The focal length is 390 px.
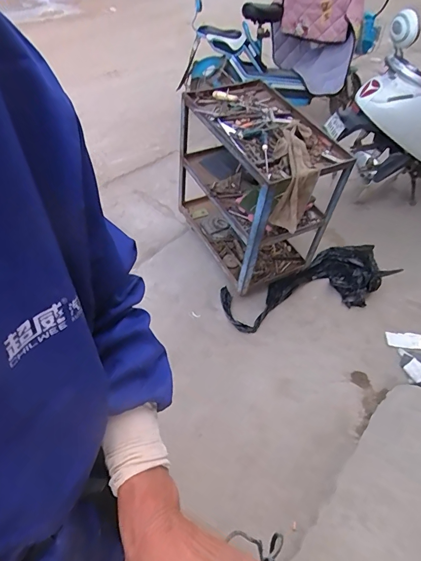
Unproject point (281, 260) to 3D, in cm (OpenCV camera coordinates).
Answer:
(36.7, -10.3, 201.0)

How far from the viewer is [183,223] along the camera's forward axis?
227.9 cm

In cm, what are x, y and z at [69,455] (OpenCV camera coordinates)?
(-10.8, 13.4, 29.8)

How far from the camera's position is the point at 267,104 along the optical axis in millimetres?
1722

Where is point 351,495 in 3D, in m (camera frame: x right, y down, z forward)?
(0.501, 0.766, 1.387)

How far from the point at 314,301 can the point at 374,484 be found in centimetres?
87.8

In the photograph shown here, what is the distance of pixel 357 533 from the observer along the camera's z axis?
132.8cm

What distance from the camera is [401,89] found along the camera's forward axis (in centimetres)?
201.4

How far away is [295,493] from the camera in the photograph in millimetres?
1405

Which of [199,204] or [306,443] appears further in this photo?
[199,204]

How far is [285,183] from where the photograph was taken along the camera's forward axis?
141.0 cm

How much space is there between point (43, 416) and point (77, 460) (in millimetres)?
60

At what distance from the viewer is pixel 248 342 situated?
1.776m

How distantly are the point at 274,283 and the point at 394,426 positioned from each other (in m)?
0.814

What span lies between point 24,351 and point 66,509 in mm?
144

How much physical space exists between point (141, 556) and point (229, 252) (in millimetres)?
1717

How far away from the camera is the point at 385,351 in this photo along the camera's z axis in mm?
1810

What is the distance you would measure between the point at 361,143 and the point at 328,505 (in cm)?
203.7

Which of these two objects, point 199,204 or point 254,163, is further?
point 199,204

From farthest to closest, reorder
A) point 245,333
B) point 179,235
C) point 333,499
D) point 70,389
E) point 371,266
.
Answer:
point 179,235 → point 371,266 → point 245,333 → point 333,499 → point 70,389

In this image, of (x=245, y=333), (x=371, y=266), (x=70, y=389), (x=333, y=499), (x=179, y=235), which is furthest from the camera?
(x=179, y=235)

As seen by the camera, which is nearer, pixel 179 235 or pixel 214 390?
pixel 214 390

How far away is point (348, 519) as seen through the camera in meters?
1.353
